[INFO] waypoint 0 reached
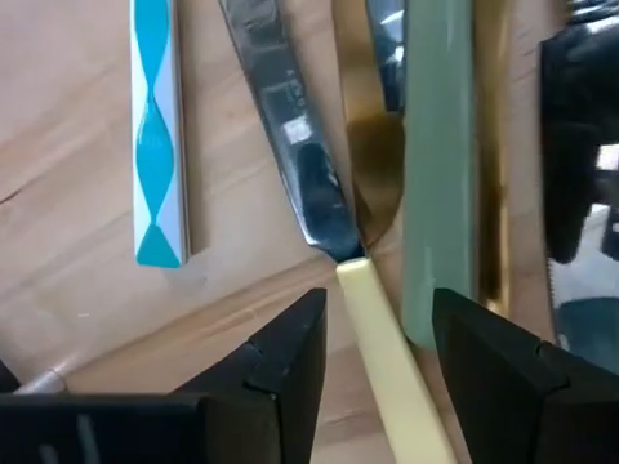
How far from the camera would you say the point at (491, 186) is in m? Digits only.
0.101
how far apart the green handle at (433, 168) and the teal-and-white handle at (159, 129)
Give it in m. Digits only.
0.073
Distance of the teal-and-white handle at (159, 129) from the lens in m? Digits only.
0.115
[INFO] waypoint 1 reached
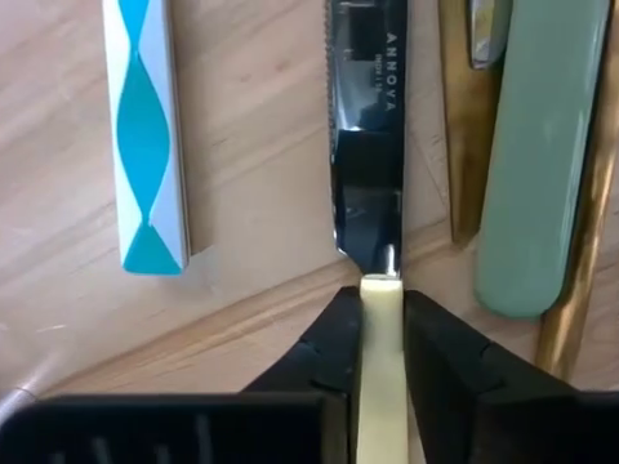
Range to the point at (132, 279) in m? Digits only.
0.113
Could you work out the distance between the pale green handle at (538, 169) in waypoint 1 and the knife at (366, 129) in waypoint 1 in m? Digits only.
0.035
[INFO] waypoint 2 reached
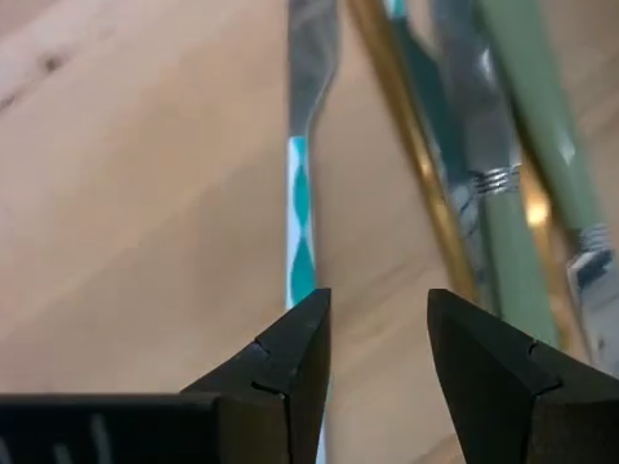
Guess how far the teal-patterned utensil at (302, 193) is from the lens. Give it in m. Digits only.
0.151
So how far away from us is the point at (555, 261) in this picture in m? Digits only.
0.144
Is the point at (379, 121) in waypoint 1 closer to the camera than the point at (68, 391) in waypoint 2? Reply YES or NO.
YES
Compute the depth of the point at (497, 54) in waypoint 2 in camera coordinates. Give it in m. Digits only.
0.149
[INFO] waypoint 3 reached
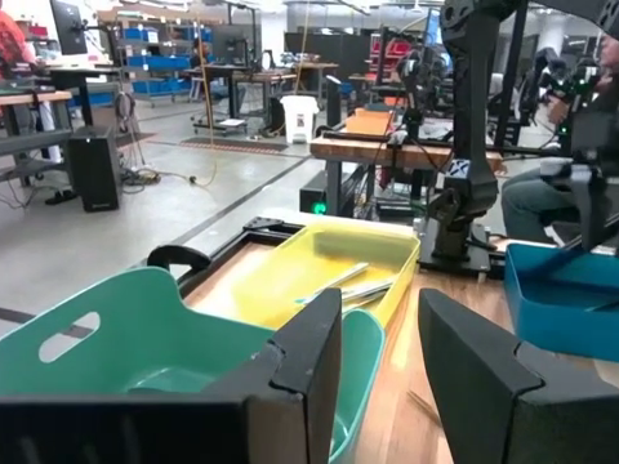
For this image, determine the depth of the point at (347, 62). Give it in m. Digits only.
5.053
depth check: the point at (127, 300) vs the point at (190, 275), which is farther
point at (190, 275)
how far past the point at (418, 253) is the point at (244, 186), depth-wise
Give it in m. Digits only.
3.190
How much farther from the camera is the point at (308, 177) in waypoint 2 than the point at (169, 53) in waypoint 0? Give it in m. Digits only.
0.043
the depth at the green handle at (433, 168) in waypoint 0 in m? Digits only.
0.101
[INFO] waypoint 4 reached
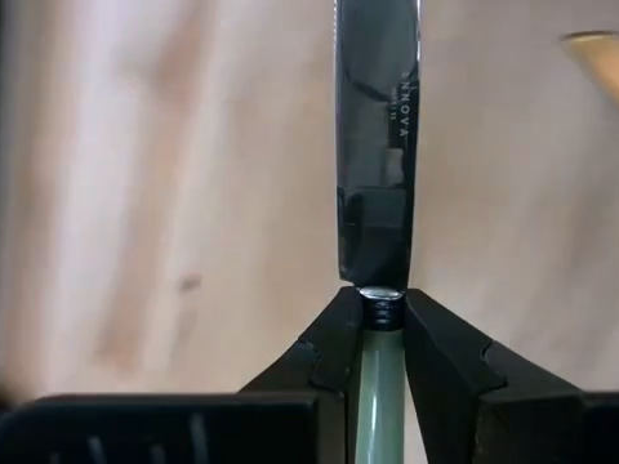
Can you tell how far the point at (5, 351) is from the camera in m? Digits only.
0.230
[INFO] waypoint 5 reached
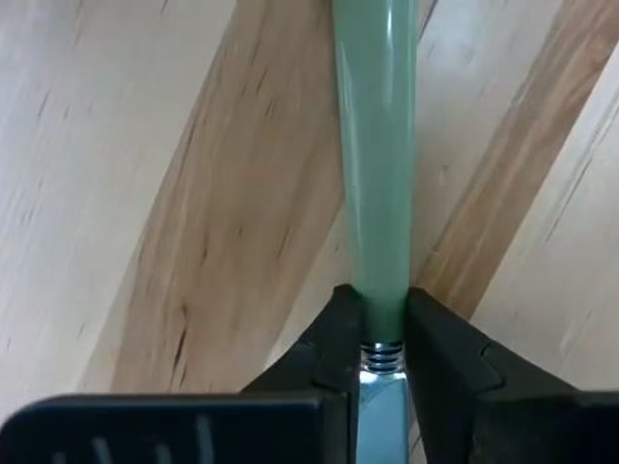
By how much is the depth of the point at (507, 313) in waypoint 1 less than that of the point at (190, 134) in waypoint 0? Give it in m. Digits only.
0.029
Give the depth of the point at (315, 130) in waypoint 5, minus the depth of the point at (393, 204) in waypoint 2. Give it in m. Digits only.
-0.062
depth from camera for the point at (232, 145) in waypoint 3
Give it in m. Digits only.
5.321
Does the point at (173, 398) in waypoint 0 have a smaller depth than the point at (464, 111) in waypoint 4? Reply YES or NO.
YES
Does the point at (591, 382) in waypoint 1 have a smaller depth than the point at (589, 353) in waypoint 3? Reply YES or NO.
YES
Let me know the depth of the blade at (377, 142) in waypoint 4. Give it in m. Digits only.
0.087
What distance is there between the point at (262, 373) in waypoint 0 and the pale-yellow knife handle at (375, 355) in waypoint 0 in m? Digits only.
0.065
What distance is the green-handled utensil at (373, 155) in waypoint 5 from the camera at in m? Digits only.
0.084
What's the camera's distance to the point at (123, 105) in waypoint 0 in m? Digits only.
0.123
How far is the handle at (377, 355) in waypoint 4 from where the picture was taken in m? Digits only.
0.096
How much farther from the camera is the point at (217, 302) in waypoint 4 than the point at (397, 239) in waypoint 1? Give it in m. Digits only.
0.092
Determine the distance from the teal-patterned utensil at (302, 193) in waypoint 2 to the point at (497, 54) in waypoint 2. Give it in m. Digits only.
0.089
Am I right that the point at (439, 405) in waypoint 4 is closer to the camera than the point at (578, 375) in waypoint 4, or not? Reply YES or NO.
YES
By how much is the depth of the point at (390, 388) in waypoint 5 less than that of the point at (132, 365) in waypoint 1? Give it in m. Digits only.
0.036
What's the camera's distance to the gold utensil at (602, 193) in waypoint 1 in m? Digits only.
0.082
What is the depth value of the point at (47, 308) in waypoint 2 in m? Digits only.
0.156
